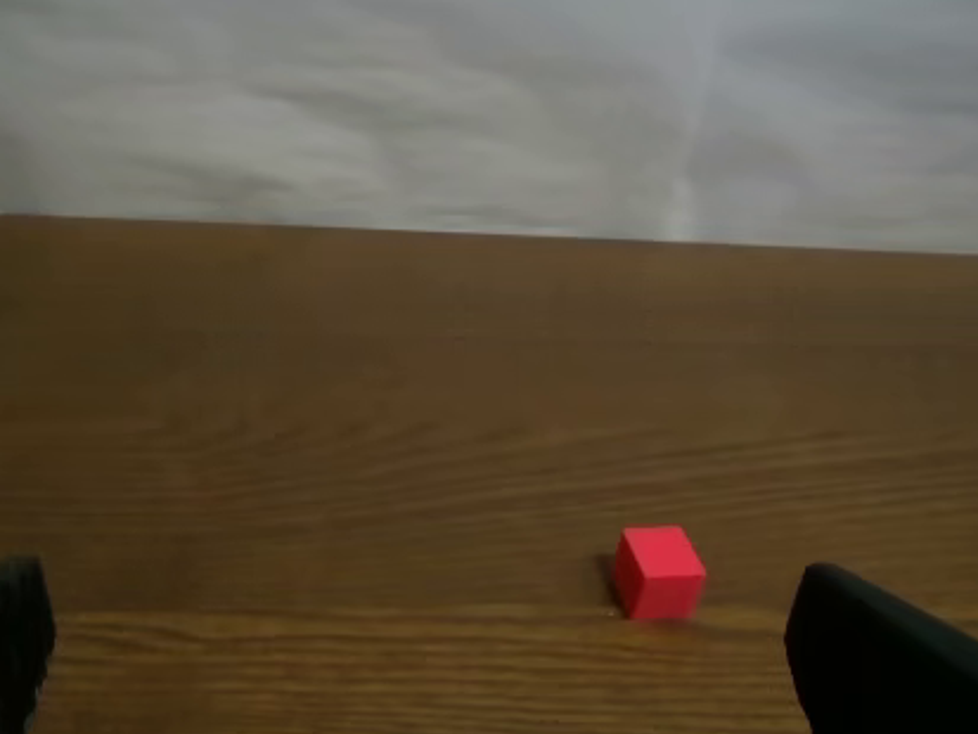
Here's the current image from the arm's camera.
**Will the fingertips go beyond the red cube seen at (659, 571) if the gripper is pushed forward 30 centimeters? Reply YES or NO.**
YES

**In the camera view, which horizontal direction from the gripper is the red cube seen at (659, 571) in?**
right

